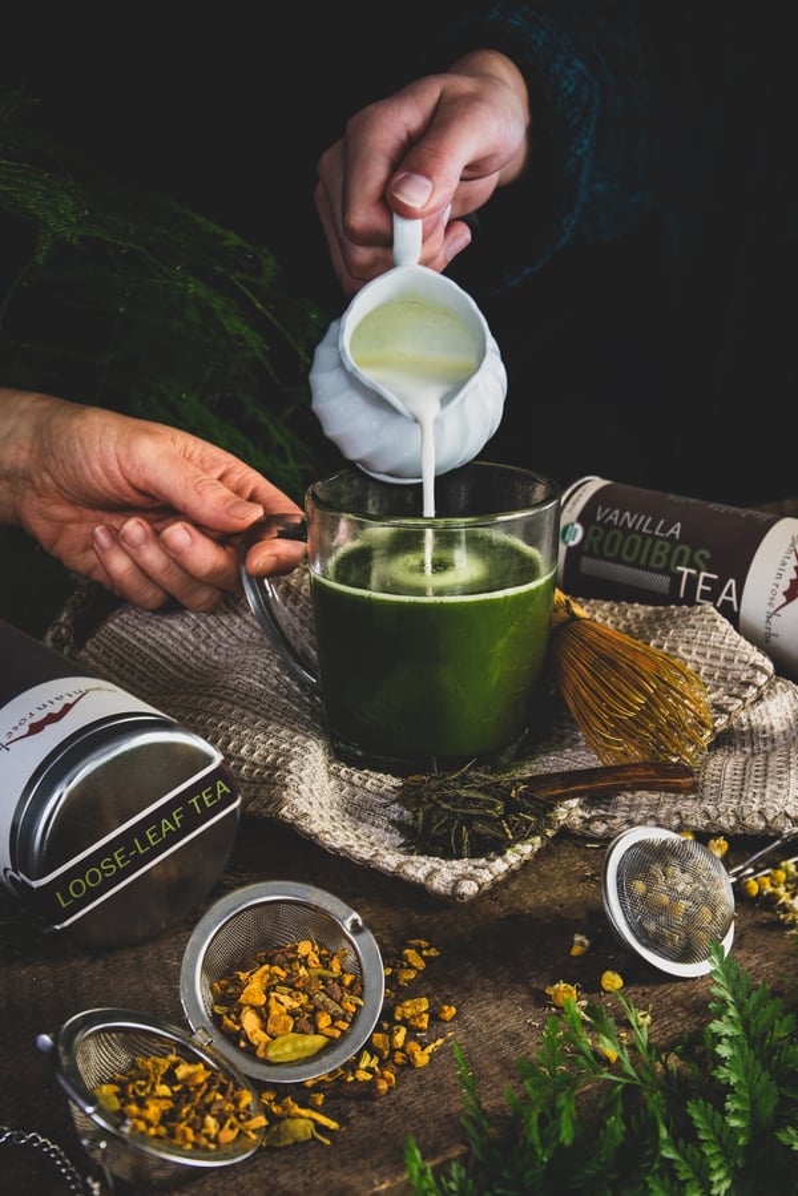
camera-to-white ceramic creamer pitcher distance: 579 millimeters
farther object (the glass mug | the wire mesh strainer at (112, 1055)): The glass mug
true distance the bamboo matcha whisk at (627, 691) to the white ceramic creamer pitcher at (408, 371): 132 millimeters
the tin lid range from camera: 479 millimeters
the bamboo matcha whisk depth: 578 millimeters
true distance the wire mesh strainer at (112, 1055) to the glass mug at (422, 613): 174 millimeters
